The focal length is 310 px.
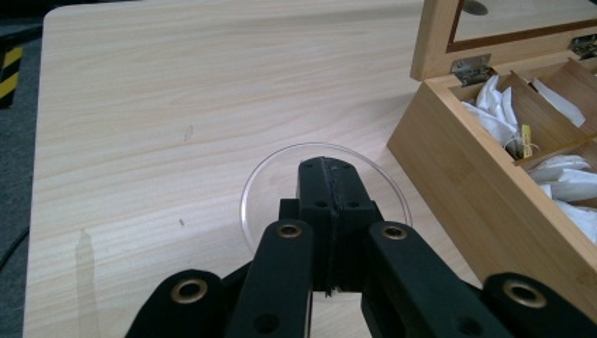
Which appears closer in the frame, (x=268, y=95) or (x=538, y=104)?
(x=538, y=104)

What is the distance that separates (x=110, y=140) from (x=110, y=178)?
0.04 meters

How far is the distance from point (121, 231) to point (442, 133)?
0.755ft

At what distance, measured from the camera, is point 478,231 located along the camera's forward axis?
0.673 ft

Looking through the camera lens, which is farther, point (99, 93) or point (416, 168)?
point (99, 93)

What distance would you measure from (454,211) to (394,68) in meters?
0.19

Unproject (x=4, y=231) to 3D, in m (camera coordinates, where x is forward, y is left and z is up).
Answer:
(0.813, 0.786, -0.167)

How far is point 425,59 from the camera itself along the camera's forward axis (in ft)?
0.69

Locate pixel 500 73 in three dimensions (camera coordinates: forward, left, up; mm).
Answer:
(232, -154, 73)

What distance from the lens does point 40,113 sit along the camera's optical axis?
252 millimetres

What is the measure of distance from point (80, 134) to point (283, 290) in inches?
10.31

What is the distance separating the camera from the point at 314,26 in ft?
1.24

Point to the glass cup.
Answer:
(269,199)

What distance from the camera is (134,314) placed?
0.584 ft

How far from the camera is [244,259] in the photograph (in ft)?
0.67

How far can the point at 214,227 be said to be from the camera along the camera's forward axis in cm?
21.4

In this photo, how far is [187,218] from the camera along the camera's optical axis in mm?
215

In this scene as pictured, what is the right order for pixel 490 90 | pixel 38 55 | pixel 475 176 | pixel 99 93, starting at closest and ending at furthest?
1. pixel 475 176
2. pixel 490 90
3. pixel 99 93
4. pixel 38 55
